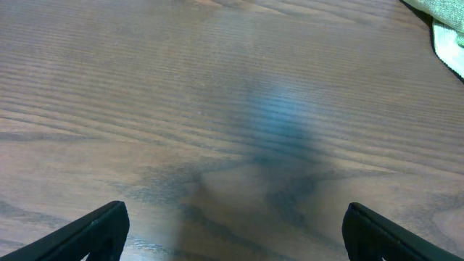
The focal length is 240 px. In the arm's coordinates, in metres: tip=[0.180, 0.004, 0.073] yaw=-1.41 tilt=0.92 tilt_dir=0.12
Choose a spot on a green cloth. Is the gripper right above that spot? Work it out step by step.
Green cloth: pixel (450, 17)
Spot straight below the gripper: (224, 229)
Offset right in the image ≈ 0.244 m
Offset up in the image ≈ 0.221 m
Image right, in the arm's axes = (cos(yaw), sin(yaw)) = (cos(-1.41), sin(-1.41)) = (0.160, -0.987)
Image up, in the arm's axes = (-sin(yaw), cos(yaw)) = (0.987, 0.160)
Move = offset right · image right + offset up · image up = 0.244 · (0.160, -0.987) + 0.221 · (0.987, 0.160) = (0.257, -0.205) m
New position = tip + move = (0.180, 0.004) + (0.257, -0.205) = (0.437, -0.201) m
Distance to move = √(0.257² + (-0.205)²) = 0.329 m
Lined up (within 0.02 m)? 0.329 ≥ 0.02, so no
